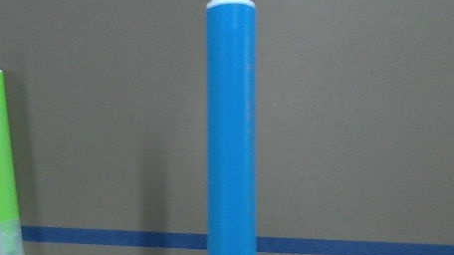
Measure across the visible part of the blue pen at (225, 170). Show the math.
Physical span: about 1.3 cm
Edges: (209, 170), (254, 170)
Span in the image = 254 - 209 = 45 px
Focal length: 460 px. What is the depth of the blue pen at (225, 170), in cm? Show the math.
Depth = focal length * physical span / span in the image = 460 * 1.3 / 45 = 13.3 cm
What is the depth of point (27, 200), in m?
0.29
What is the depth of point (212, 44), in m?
0.13
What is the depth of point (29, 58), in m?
0.29
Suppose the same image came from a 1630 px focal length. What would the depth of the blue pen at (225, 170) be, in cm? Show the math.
Depth = focal length * physical span / span in the image = 1630 * 1.3 / 45 = 47.1 cm
